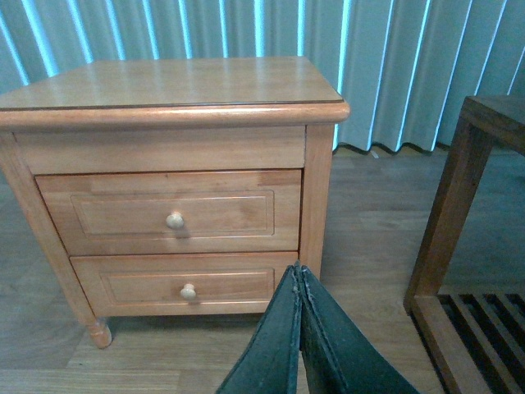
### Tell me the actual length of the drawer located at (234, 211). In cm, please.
36.9

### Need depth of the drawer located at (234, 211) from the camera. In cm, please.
49.0

